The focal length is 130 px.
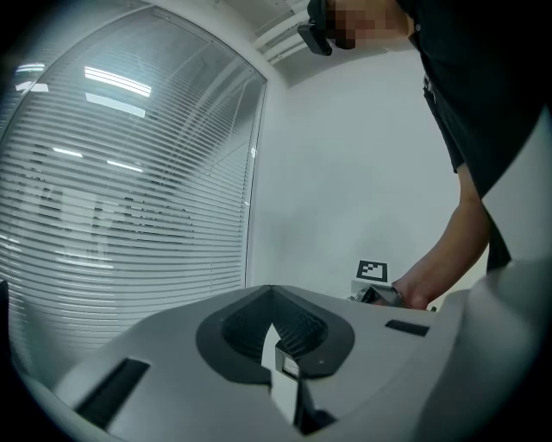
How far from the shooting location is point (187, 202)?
41.0cm

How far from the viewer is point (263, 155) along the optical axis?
72.1 cm

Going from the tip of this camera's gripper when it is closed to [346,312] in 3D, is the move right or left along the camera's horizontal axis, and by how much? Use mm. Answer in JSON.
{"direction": "right", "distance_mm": 29}

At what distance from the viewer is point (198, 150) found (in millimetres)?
436

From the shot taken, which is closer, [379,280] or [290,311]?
[290,311]

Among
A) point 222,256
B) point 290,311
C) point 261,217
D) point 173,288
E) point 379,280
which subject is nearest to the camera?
point 290,311

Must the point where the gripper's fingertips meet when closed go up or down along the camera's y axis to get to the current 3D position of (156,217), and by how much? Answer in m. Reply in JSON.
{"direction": "up", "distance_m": 0.067}

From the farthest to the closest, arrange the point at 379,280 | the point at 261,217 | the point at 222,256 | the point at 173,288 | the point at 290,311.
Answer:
the point at 261,217, the point at 222,256, the point at 173,288, the point at 379,280, the point at 290,311

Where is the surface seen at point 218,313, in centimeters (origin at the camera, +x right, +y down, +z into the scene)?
(-3.1, 5.1, 6.0)

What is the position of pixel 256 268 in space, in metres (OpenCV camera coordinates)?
(-0.100, 0.252, 0.660)

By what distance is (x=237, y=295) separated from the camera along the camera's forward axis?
8.4cm

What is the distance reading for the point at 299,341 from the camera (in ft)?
0.220

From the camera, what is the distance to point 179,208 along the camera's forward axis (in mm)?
388

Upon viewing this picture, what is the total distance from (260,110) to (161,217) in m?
0.866

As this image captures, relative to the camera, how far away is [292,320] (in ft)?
0.250

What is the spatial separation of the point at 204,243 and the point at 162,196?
0.738 ft

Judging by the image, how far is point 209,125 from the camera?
0.462 metres

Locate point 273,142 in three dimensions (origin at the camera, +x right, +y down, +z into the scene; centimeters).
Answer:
(-1.0, -52.0, 77.4)

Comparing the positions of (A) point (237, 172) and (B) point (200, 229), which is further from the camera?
(A) point (237, 172)

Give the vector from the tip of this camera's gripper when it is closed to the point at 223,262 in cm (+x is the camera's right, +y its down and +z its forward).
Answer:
(-22.5, 12.1, 40.1)

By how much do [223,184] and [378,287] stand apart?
592 millimetres

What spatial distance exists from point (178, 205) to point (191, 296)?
33.2cm

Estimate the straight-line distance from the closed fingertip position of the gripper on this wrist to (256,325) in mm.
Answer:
43

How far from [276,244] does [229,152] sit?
519 millimetres

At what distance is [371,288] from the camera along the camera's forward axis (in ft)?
0.495

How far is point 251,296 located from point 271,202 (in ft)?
2.148

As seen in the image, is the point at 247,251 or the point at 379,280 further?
the point at 247,251
